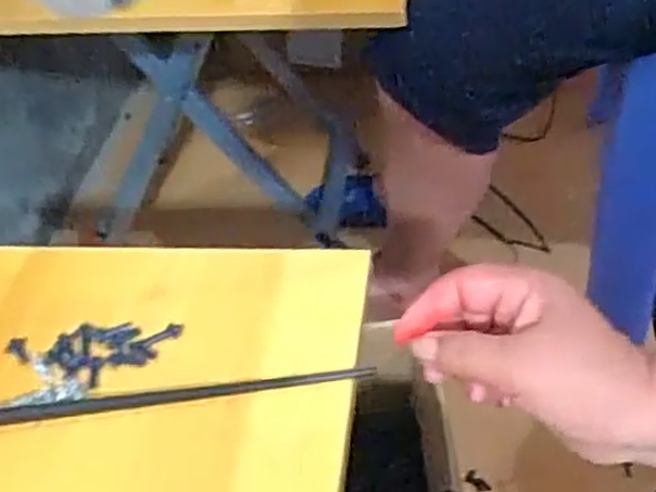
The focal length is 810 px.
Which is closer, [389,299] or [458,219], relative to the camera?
[389,299]

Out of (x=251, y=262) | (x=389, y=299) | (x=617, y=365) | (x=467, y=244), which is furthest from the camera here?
(x=467, y=244)

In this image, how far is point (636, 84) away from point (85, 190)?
842mm

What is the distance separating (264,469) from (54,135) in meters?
0.899

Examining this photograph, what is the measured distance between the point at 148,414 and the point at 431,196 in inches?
31.75

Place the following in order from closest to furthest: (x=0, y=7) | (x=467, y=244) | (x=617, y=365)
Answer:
(x=617, y=365), (x=0, y=7), (x=467, y=244)

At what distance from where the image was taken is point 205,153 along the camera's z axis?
52.84 inches

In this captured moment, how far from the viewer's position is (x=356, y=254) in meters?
0.458

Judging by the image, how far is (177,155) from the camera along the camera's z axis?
4.348 ft

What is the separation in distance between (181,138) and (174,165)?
1.81 inches

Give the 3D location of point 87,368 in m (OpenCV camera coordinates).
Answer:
(-0.121, 0.061, 0.421)

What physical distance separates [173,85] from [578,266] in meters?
0.570

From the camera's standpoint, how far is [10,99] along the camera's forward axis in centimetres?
110.7

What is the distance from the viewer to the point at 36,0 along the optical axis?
2.246 ft

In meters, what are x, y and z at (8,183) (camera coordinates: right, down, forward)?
(-0.438, -0.088, 1.141)

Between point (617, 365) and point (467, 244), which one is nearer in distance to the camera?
point (617, 365)

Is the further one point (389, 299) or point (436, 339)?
point (389, 299)

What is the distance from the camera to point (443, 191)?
3.798 ft

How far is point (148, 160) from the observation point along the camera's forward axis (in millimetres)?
1309

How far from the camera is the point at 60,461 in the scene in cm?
40.0

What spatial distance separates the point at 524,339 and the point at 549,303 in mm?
20

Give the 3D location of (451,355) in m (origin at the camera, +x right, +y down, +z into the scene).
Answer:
(0.058, 0.051, 0.378)

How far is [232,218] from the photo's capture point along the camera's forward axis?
4.033 feet
